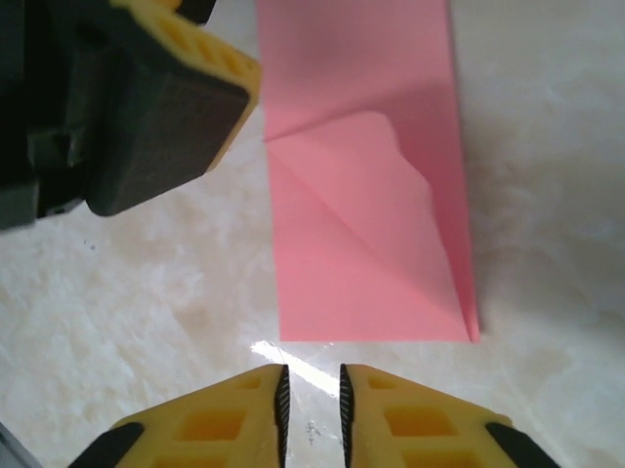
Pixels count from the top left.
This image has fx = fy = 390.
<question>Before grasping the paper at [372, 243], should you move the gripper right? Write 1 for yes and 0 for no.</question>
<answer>1</answer>
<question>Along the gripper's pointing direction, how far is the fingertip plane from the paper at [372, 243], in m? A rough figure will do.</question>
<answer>0.09 meters</answer>
